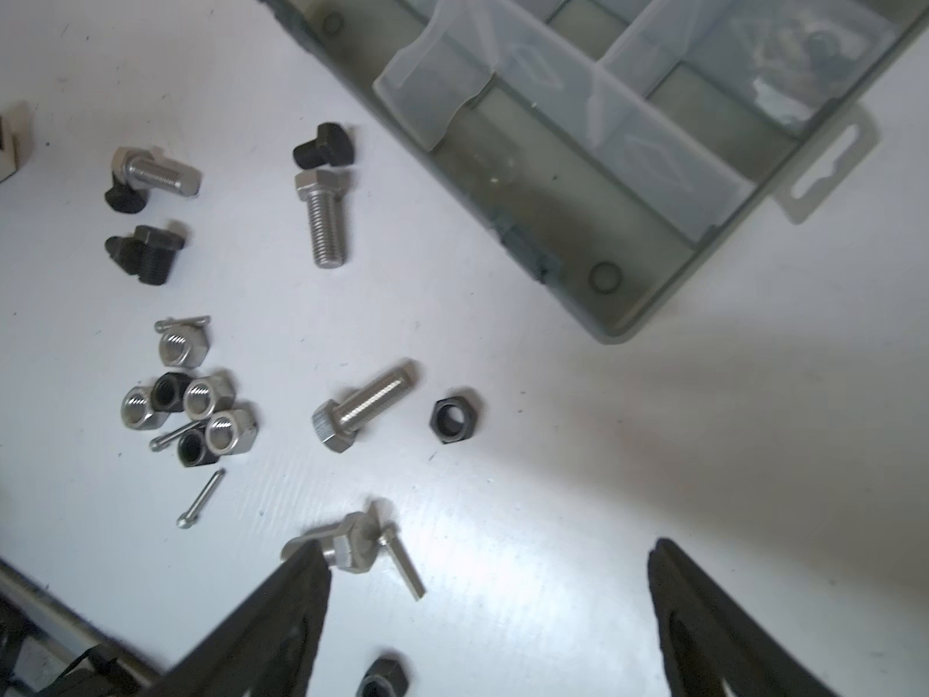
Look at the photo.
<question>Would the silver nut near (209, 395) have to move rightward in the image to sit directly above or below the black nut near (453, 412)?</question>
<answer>Yes.</answer>
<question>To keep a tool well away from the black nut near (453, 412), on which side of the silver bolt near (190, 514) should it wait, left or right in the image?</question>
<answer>Left.</answer>
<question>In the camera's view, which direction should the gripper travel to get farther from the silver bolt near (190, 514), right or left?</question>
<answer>Right.</answer>
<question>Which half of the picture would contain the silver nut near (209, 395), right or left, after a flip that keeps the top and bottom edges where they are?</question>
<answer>Right.</answer>
